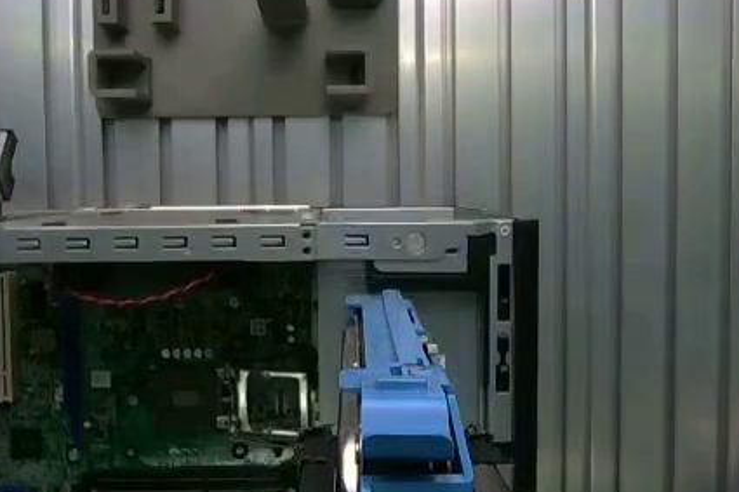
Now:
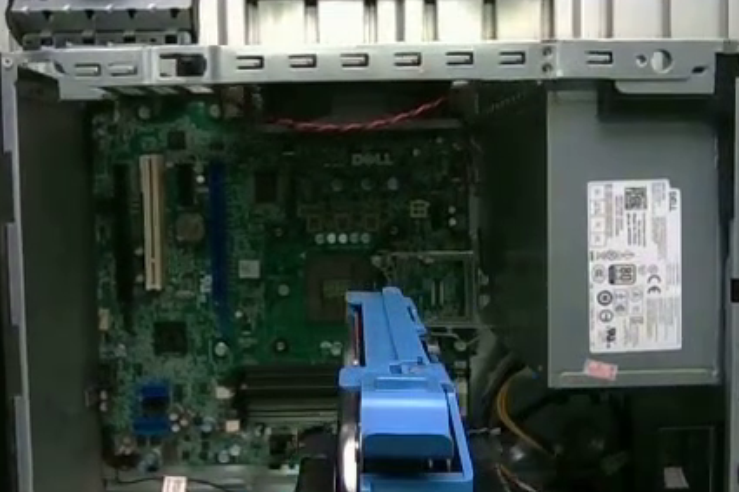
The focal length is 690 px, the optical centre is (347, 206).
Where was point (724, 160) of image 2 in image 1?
[483, 330]
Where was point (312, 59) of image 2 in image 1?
[86, 242]
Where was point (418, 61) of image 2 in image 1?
[185, 244]
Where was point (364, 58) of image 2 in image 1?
[134, 241]
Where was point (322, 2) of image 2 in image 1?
[175, 123]
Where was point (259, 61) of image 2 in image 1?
[37, 243]
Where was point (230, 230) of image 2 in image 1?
[83, 342]
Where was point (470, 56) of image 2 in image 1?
[233, 239]
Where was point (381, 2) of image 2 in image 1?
[232, 123]
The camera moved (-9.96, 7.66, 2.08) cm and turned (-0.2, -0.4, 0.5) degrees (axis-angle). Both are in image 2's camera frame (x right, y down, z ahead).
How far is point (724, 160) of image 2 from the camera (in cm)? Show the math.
Same point in image 1: (483, 330)
Lens distortion: small
Without the rotation = (483, 330) rotated by (0.2, 0.4, -0.5) degrees = (489, 326)
Shift in x = 489 − 724 = -235 px
Pixels from centre = 489 − 347 = 142 px
Depth = (focal length × move right − pixels from centre × move ahead) ÷ shift = (690 × (-9.96) − 142 × 2.08) ÷ (-235) = (-6872.4 − 295.36) ÷ (-235) = -7167.76 ÷ (-235) = 30.5 cm
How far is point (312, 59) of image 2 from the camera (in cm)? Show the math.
Same point in image 1: (86, 242)
Lens distortion: small
Without the rotation = (86, 242) rotated by (0.2, 0.4, -0.5) degrees = (92, 242)
Shift in x = 92 − 312 = -220 px
Pixels from centre = 92 − 347 = -255 px
Depth = (focal length × move right − pixels from centre × move ahead) ÷ shift = (690 × (-9.96) − (-255) × 2.08) ÷ (-220) = (-6872.4 − (-530.4)) ÷ (-220) = -6342 ÷ (-220) = 28.8 cm
